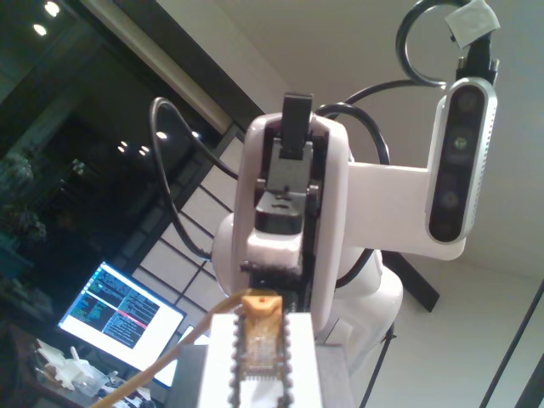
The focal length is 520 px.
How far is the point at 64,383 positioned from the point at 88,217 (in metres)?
1.186

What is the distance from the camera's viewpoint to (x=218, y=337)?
0.121m

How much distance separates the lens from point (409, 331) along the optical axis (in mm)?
3344

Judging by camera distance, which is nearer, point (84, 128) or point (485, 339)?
point (84, 128)

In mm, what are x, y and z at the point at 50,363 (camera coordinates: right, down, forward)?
(-717, 501, 1687)

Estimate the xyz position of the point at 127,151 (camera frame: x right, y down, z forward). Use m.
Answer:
(-0.787, -0.303, 2.807)

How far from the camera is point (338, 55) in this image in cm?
255.1

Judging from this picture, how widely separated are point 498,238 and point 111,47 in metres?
2.382

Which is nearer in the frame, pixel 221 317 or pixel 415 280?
pixel 221 317

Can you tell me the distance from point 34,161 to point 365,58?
1.671 metres

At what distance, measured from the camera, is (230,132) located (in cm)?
301.9

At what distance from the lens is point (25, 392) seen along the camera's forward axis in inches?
58.01

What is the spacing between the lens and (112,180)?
9.036ft

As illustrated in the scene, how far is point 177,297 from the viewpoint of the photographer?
259.7cm

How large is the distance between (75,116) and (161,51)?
580mm

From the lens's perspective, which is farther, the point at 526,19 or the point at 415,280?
the point at 415,280

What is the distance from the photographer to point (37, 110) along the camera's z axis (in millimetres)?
2557

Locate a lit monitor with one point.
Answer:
(120, 319)
